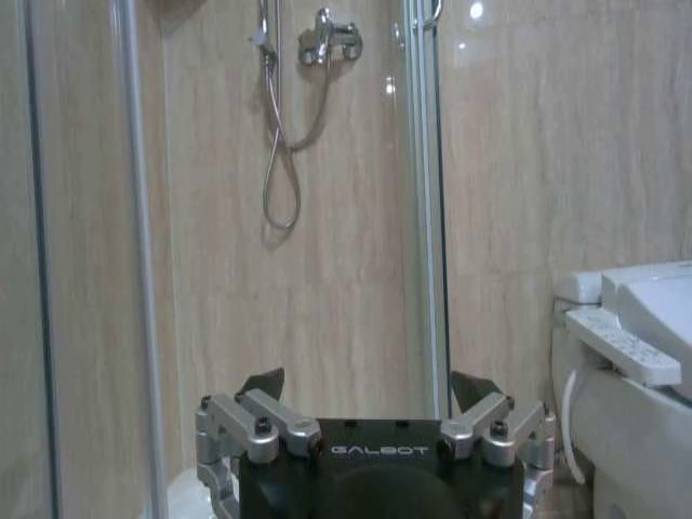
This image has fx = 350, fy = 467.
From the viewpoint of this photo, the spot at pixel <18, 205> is six hundred ninety-one millimetres away.
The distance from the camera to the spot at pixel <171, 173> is one thousand two hundred twelve millimetres.
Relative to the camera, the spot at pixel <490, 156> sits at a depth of one thousand one hundred fifty-nine millimetres.
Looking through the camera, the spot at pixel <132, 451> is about one thousand millimetres away.
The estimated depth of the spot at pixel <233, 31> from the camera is one thousand two hundred two millimetres.
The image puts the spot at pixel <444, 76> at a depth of one thousand one hundred sixty-seven millimetres.
